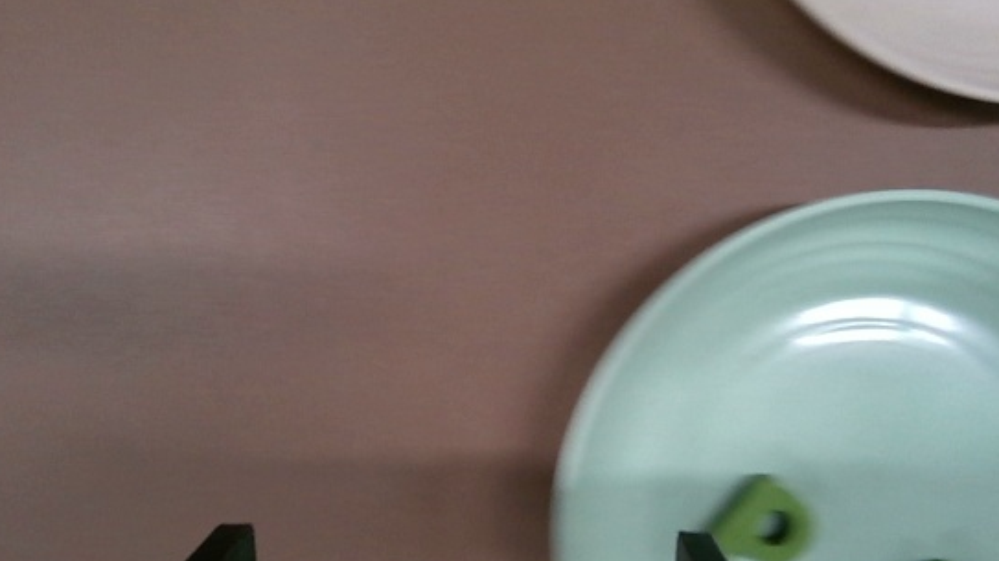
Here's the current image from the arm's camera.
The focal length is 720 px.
**If the left and right halves of the photo were swapped, would the round-topped letter end up in the right half?**
no

**To tow the round-topped letter further from the centre of the photo, which side of it should the rope be tied to, left or right?**
right

